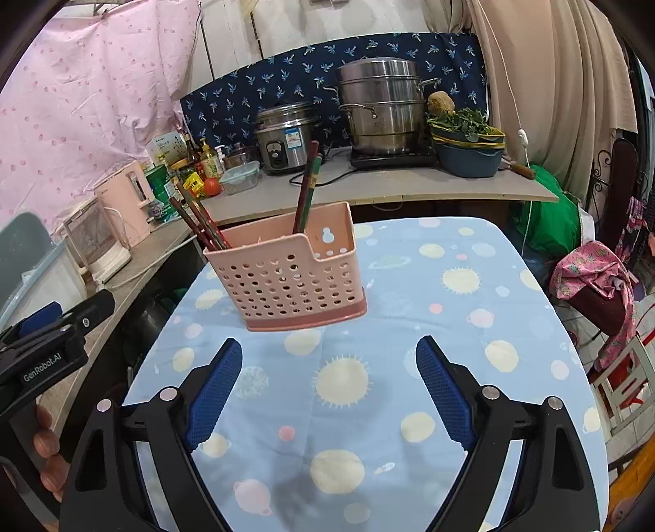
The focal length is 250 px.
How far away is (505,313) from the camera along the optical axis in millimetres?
288

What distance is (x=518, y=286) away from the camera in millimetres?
318

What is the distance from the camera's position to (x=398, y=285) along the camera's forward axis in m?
0.380

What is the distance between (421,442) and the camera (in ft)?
0.648

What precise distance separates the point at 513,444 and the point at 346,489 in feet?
0.571

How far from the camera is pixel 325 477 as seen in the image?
0.624ft

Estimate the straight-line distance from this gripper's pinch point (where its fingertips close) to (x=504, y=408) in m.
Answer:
0.090

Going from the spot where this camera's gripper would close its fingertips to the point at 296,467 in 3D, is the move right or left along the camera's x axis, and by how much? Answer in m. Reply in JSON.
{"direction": "left", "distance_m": 0.034}

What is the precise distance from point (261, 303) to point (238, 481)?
230mm

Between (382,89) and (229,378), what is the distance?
2.537ft

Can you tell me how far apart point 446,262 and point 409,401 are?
25.0 centimetres

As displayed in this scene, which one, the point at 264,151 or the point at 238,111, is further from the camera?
the point at 238,111

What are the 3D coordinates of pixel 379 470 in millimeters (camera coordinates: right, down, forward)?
(48, 187, 187)

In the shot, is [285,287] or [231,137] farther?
[231,137]

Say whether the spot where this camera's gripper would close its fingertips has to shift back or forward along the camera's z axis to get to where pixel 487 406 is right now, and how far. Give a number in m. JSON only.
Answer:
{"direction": "back", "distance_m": 0.069}

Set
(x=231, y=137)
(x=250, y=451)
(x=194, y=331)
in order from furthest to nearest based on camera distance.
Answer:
1. (x=231, y=137)
2. (x=194, y=331)
3. (x=250, y=451)

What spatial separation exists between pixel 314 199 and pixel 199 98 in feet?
3.096

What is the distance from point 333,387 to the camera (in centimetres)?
27.2

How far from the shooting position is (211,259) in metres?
0.289

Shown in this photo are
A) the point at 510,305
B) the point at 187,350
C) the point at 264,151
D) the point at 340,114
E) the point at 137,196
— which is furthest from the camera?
the point at 340,114

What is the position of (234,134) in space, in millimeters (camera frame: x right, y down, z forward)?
(-471, -699, 1058)

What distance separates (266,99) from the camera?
3.010ft

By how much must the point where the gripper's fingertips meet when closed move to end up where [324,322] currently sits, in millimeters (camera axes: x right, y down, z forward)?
(-7, 29, 219)

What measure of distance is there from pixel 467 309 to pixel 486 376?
107 mm

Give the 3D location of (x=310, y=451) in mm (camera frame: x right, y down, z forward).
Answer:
(-20, 182, 215)

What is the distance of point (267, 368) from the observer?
0.309 meters

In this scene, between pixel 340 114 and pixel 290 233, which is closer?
pixel 290 233
